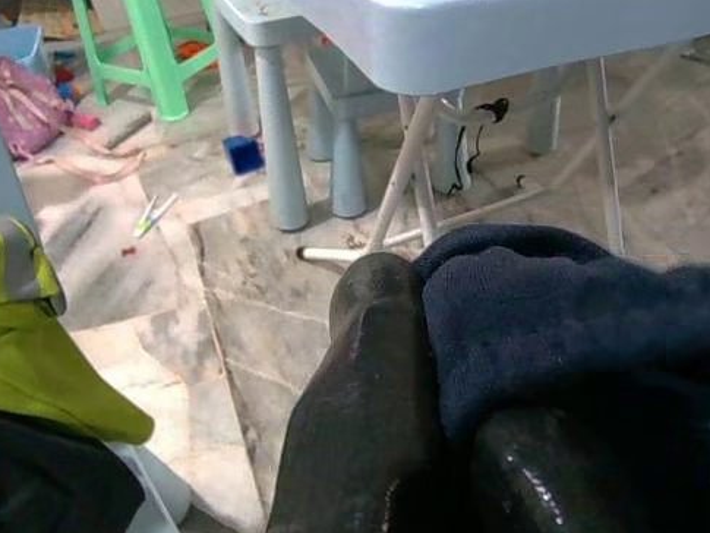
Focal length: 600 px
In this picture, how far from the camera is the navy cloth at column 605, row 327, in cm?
It's roughly 6.3 centimeters from the lens.
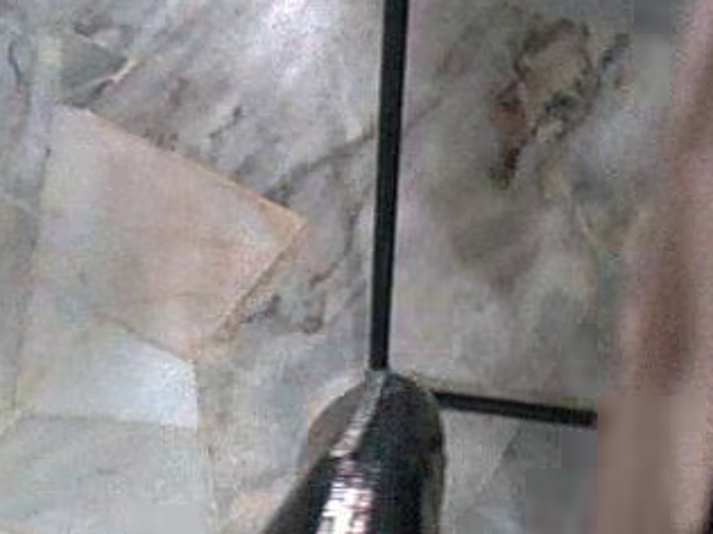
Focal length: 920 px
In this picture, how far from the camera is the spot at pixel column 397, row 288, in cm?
It's roughly 93.1 centimeters from the lens.
